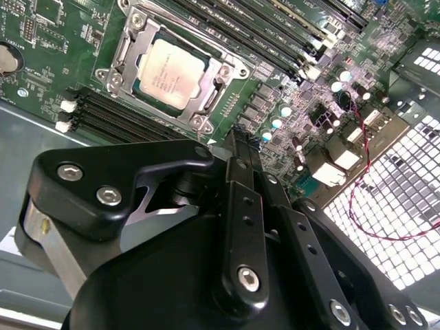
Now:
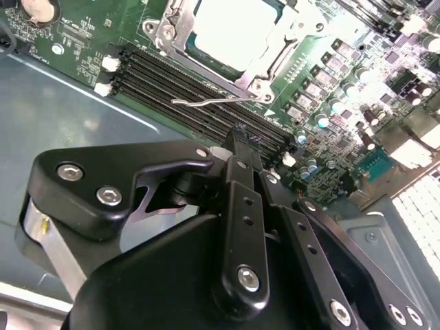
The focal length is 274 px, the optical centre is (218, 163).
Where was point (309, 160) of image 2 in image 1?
hidden
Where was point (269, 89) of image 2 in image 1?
[208, 122]
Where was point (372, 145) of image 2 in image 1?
[301, 167]
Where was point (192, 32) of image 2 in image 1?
[136, 79]
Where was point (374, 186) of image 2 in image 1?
hidden
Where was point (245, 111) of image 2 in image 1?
[190, 140]
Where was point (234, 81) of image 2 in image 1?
[176, 117]
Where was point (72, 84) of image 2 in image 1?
[37, 121]
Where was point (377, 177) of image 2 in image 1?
[310, 193]
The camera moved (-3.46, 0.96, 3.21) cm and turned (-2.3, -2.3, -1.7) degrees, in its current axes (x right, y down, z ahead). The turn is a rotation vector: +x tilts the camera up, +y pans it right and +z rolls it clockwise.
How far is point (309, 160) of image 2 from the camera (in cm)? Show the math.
In image 1: hidden, so can't triangulate
Estimated depth: about 23.3 cm
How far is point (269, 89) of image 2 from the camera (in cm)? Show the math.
In image 1: (208, 122)
Lens distortion: small
Without the rotation = (208, 122) rotated by (2.3, 2.3, 1.7) degrees = (220, 111)
Disparity in x = 220 - 269 = -49 px
Pixels from centre = 220 - 218 = 2 px
Depth = (focal length * move right - pixels from centre * move ahead) / disparity = (274 * (-3.46) - 2 * 3.21) / (-49) = (-948.04 - 6.42) / (-49) = -954.46 / (-49) = 19.5 cm
